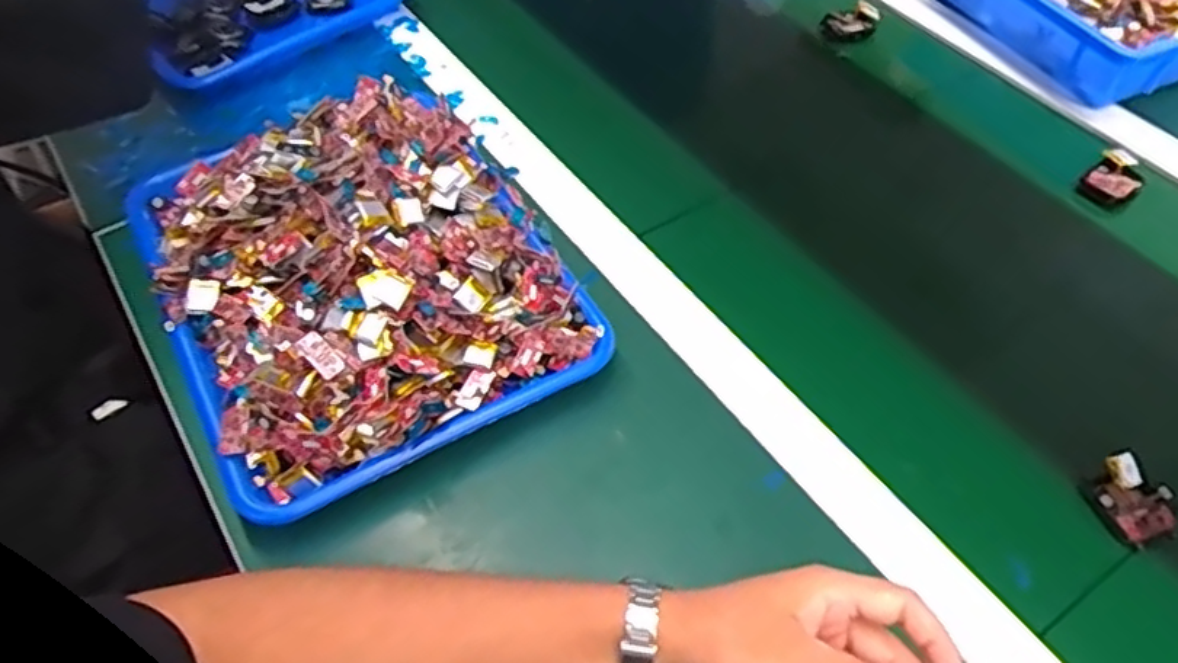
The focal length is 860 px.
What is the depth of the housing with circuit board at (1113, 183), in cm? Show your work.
Edge pixels: (1134, 157), (1092, 203)
Physical size ≈ 5.0 cm
Apparent size = sqrt((1134 - 1092)^2 + (203 - 157)^2) = 62 px
Depth = focal length * physical size / apparent size = 860 * 5.0 / 62 = 69.4 cm
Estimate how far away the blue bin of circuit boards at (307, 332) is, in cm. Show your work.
Edge pixels: (184, 378), (530, 210)
Physical size ≈ 26.3 cm
Apparent size = sqrt((530 - 184)^2 + (378 - 210)^2) = 385 px
Depth = focal length * physical size / apparent size = 860 * 26.3 / 385 = 58.7 cm
